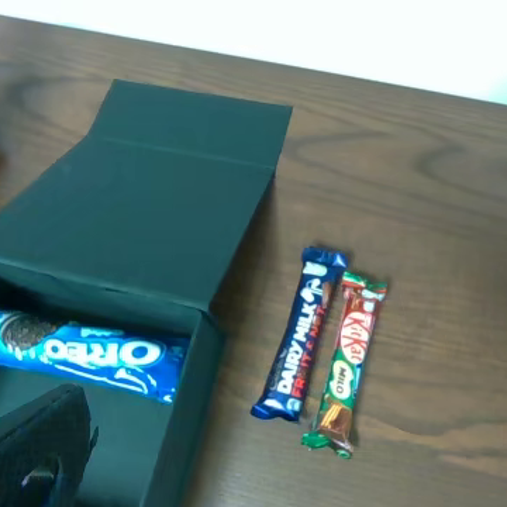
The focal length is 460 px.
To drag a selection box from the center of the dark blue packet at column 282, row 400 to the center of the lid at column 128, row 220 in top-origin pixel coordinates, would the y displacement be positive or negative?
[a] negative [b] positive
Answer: [a] negative
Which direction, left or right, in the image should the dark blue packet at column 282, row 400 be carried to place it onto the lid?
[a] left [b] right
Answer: [a] left
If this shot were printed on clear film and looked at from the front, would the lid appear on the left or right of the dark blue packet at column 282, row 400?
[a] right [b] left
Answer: [b] left
